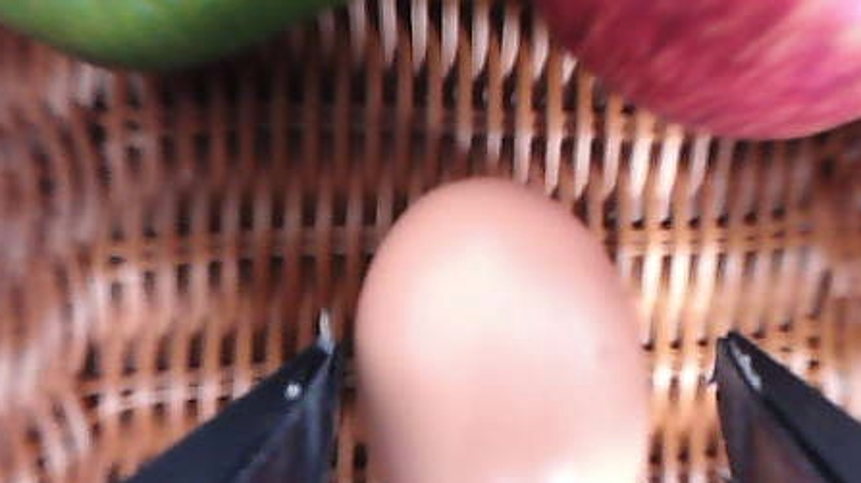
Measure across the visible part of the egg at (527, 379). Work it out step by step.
Real span ≈ 4.2 cm
Edge pixels: (361, 415), (641, 355)
Span in the image = √((641 - 361)² + (415 - 355)²) = 286 px
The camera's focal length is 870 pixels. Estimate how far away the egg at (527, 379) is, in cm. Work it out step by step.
Distance from the camera = focal length × real span / span in the image = 870 × 4.2 / 286 = 12.8 cm
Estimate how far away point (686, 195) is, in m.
0.157
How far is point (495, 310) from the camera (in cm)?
11.8
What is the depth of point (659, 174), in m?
0.156
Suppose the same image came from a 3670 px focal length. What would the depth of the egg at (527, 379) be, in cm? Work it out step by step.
Distance from the camera = focal length × real span / span in the image = 3670 × 4.2 / 286 = 53.9 cm
